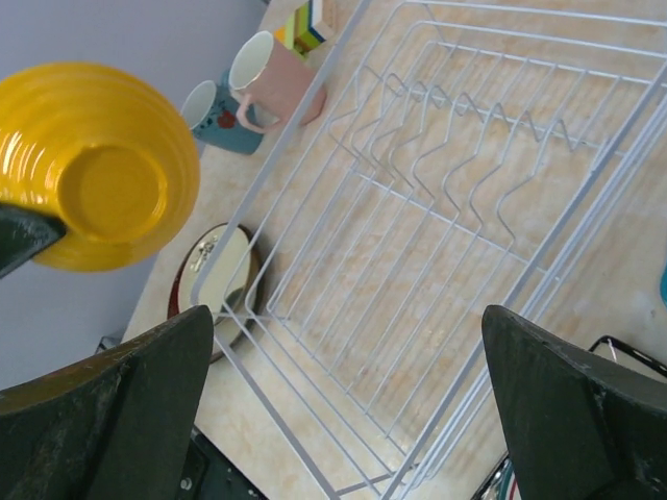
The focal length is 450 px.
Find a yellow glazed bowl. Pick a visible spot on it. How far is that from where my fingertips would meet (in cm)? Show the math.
Where the fingertips would meet: pixel (347, 315), depth ≈ 14.9 cm
Yellow glazed bowl: pixel (78, 151), depth ≈ 22.2 cm
Ahead = object depth − fingertip depth = 22.2 − 14.9 = 7.3 cm
Right of the fingertips ≈ -13.6 cm
Down from the fingertips ≈ -7.1 cm
Distance = √(ahead² + right² + down²) = √(7.3² + (-13.6)² + (-7.1)²) = 17.0 cm
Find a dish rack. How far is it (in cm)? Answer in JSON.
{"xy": [425, 208], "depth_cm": 47.1}
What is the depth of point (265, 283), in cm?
59.0
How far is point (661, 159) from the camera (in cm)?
34.9
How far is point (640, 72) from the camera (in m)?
0.38
